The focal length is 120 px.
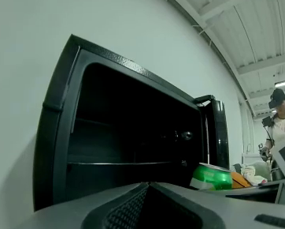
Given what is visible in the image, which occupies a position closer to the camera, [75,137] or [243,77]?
[75,137]

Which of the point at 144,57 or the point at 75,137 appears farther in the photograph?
the point at 144,57

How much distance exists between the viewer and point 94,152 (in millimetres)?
406

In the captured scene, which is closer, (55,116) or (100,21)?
(55,116)

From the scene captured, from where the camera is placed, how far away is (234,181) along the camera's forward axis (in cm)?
68.9

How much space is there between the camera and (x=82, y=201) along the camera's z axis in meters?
0.07

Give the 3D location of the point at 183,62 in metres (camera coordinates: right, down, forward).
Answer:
(0.385, -0.503, 1.076)

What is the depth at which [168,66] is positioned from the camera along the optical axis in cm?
90.9

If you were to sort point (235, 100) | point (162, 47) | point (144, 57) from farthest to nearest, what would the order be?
point (235, 100), point (162, 47), point (144, 57)

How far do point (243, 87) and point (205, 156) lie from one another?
3916 millimetres

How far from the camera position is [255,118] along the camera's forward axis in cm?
470.9

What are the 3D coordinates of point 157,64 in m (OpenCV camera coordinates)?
(0.109, -0.364, 0.832)

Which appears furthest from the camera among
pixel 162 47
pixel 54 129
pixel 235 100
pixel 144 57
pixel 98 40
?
pixel 235 100

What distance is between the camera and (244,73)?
230.9cm

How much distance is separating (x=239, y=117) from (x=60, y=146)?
132.78 inches

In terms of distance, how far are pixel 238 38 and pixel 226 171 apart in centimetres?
274.4

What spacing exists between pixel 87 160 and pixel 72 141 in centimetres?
8.3

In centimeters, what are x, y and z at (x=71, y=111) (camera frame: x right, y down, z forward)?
(-7.9, -0.4, 12.4)

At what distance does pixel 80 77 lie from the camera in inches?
5.43

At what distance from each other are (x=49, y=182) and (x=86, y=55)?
0.518 feet

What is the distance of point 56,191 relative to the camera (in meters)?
0.09

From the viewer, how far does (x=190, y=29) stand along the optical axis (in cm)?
148.1

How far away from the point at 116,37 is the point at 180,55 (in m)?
0.69
